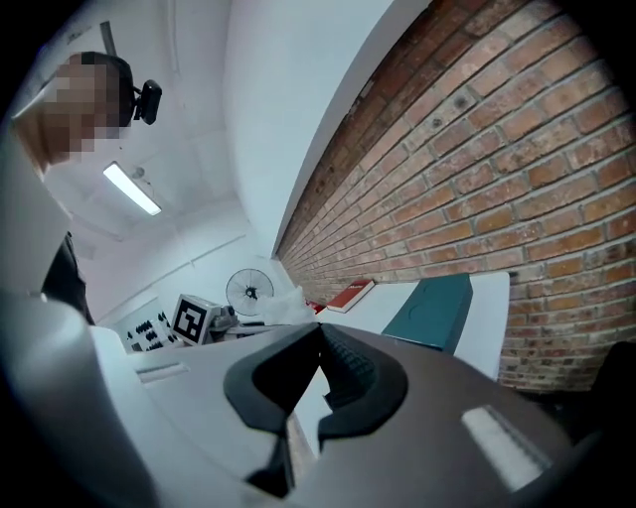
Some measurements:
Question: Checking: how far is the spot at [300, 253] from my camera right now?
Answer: 164 cm

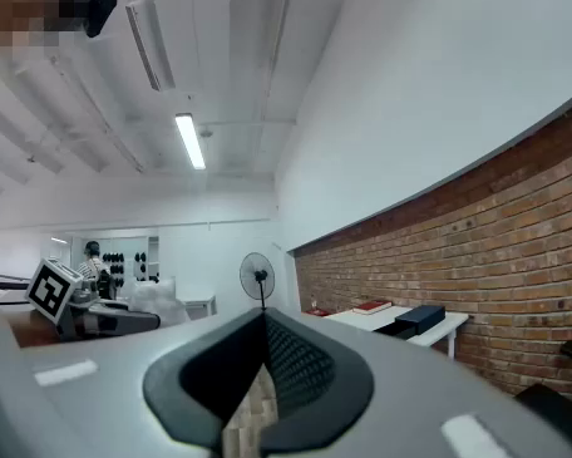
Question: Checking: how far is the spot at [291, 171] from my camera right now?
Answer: 286 cm

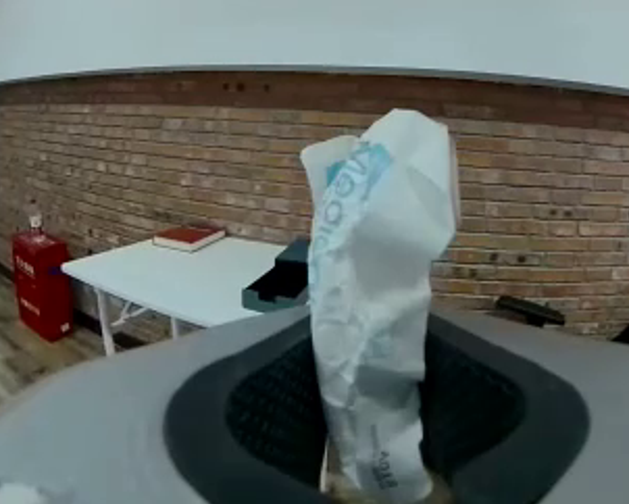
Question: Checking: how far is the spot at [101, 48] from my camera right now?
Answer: 116 cm

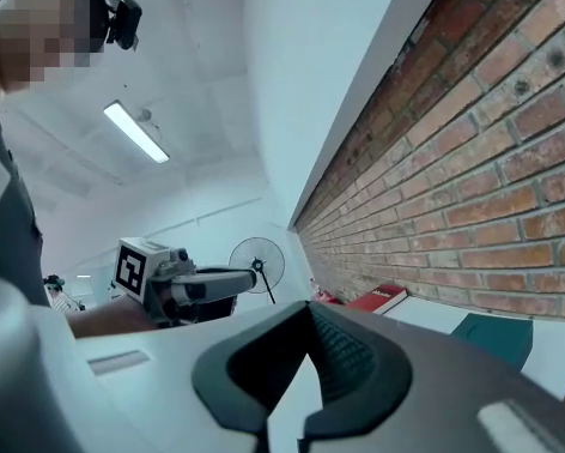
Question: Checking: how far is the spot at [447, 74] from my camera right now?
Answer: 21 cm

